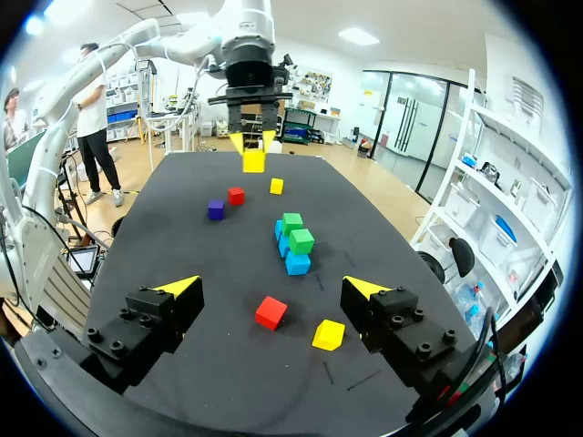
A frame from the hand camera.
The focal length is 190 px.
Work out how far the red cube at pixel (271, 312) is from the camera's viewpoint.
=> 21.2 cm
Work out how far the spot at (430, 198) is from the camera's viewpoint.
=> 269.0 cm
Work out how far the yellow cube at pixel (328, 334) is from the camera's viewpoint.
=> 19.4 cm
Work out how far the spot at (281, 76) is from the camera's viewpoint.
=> 203.4 cm
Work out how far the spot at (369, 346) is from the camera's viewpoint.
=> 6.3 cm
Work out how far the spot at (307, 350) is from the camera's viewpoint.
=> 19.8 cm
